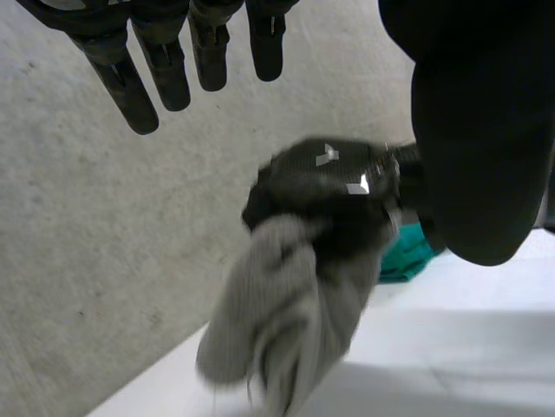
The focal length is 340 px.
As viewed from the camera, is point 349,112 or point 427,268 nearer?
point 427,268

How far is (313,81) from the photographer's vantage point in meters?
1.27

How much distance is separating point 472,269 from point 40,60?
0.82 meters

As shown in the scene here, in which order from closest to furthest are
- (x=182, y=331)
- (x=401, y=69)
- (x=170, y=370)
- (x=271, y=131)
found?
(x=170, y=370), (x=182, y=331), (x=271, y=131), (x=401, y=69)

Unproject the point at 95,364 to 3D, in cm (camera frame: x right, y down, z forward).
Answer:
(-31.0, 26.0, 57.4)

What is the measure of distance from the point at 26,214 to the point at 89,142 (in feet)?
0.56

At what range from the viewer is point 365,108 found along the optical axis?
157.9cm

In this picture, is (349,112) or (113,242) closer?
(113,242)

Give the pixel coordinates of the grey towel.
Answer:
[278, 321]

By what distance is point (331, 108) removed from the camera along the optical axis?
1337 mm

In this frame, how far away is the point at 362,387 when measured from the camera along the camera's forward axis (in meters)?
0.39

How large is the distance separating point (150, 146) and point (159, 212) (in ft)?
0.47

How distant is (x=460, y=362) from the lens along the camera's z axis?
371 millimetres

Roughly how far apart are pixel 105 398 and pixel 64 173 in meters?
0.39

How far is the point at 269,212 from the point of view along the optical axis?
0.25 metres

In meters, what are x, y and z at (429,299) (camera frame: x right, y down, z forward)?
(0.230, 0.133, 0.514)

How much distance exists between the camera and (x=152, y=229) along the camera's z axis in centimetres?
69.1

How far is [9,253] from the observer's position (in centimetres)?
51.1
